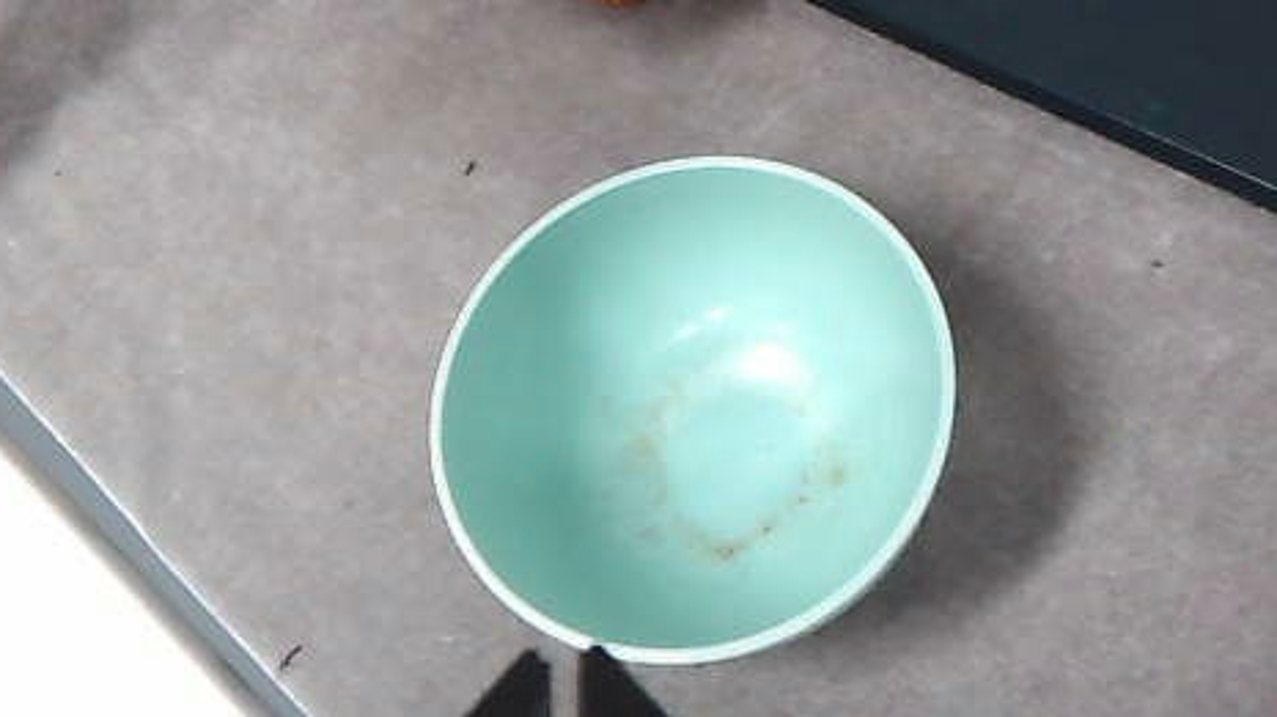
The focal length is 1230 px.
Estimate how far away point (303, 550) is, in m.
0.36
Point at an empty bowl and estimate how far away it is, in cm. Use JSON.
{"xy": [693, 407], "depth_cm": 33.2}
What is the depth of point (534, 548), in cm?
29.9
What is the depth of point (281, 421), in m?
0.38
